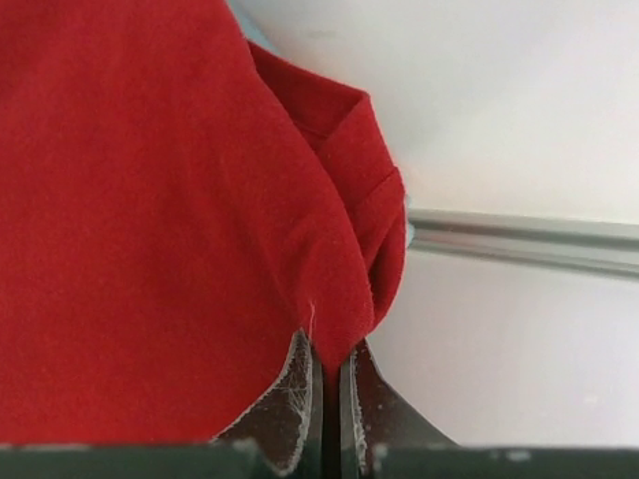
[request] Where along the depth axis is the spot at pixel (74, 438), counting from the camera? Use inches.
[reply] I'd estimate 7.3 inches.
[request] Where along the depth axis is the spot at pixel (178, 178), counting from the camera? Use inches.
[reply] I'd estimate 7.3 inches.
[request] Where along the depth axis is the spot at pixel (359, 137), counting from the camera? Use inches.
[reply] I'd estimate 6.4 inches.
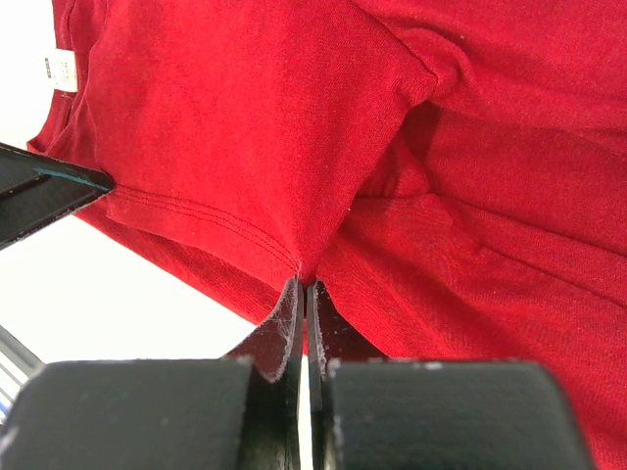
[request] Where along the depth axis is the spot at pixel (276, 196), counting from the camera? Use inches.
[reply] I'd estimate 6.4 inches.
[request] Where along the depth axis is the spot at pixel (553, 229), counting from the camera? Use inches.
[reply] I'd estimate 5.8 inches.
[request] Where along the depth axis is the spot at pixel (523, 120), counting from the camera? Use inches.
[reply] I'd estimate 5.5 inches.
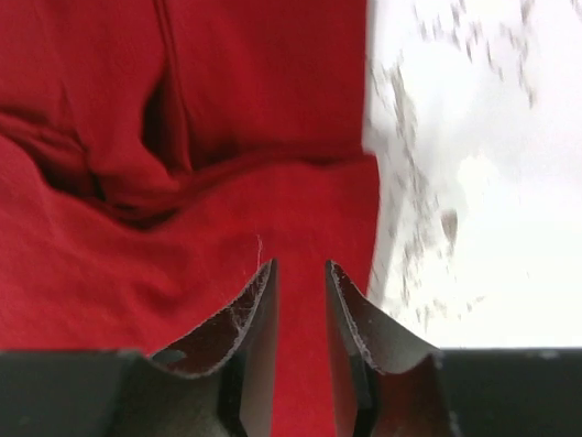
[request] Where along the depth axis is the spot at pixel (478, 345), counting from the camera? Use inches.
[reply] I'd estimate 8.3 inches.
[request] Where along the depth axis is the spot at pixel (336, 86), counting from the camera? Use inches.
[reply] I'd estimate 7.1 inches.
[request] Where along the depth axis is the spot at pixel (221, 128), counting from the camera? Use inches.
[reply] I'd estimate 7.9 inches.
